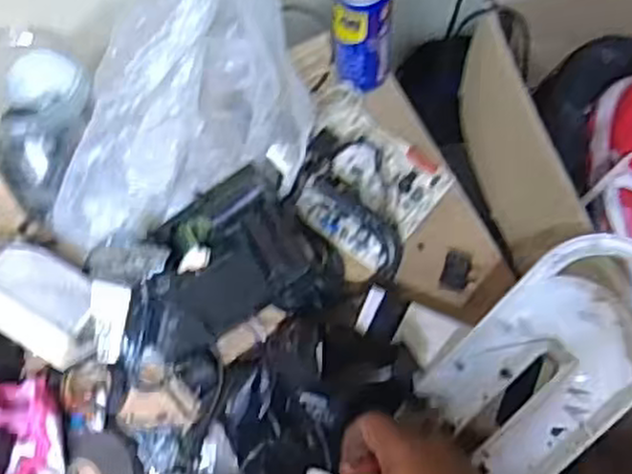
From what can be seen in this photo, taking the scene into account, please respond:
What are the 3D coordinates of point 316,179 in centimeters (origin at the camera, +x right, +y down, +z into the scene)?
(0.1, -5.4, 69.9)

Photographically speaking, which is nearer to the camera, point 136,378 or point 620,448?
point 620,448

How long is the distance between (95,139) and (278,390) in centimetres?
24.9

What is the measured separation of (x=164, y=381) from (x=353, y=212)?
0.742 ft

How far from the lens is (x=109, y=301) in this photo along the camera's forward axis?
61.0cm

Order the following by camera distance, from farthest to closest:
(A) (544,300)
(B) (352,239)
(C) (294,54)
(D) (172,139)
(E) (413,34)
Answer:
(E) (413,34), (C) (294,54), (B) (352,239), (D) (172,139), (A) (544,300)

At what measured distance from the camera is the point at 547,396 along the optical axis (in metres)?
0.545

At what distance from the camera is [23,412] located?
1.994 ft

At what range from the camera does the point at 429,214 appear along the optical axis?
0.698 meters

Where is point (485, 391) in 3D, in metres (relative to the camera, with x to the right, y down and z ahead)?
(0.131, 0.119, 0.569)

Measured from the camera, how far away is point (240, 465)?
2.039ft

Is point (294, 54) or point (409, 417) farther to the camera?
point (294, 54)

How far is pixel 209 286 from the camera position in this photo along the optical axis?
1.989ft

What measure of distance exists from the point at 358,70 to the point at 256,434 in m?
0.352

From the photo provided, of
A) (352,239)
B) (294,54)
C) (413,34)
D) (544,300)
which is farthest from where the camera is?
(413,34)

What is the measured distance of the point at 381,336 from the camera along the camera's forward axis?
61.9 cm

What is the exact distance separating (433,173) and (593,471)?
0.978 feet

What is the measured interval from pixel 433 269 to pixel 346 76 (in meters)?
0.209

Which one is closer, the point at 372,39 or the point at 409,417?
the point at 409,417

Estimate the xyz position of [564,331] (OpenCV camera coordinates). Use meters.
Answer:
(0.185, 0.070, 0.545)

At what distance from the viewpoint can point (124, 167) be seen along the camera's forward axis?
2.063 feet

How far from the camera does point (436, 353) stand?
0.607 meters

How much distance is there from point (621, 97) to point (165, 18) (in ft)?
1.335
